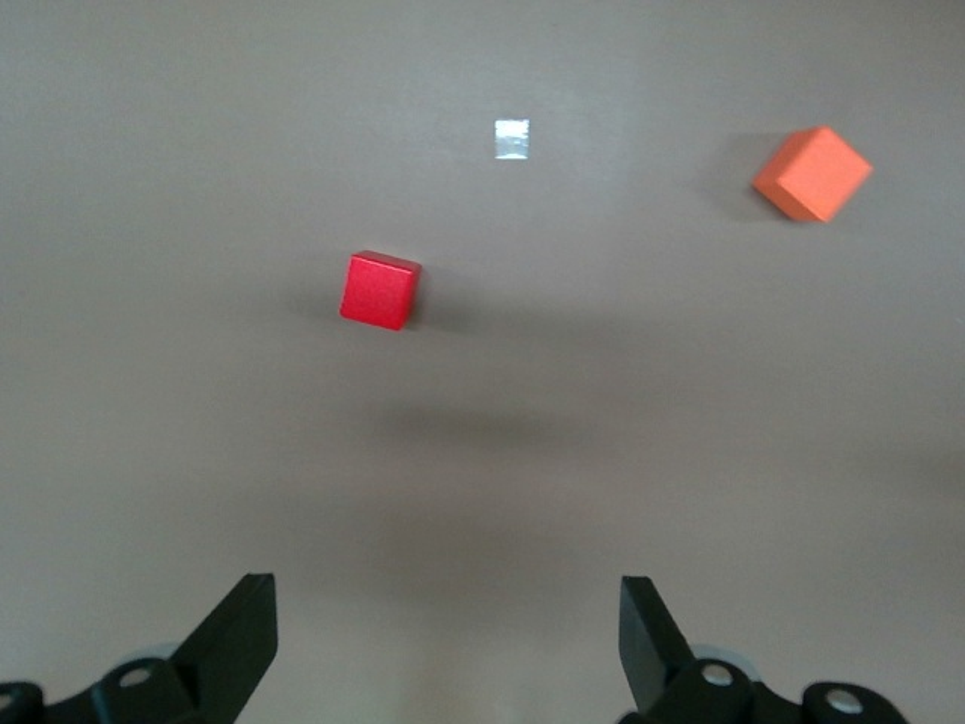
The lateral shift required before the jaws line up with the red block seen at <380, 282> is 0.07 metres to the left.
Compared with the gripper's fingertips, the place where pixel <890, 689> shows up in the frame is lower.
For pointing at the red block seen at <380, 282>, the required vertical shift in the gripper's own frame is up.
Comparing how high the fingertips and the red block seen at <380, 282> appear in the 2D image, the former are lower.
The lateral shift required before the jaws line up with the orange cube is 0.25 metres to the right.
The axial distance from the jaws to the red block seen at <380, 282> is 0.30 metres.
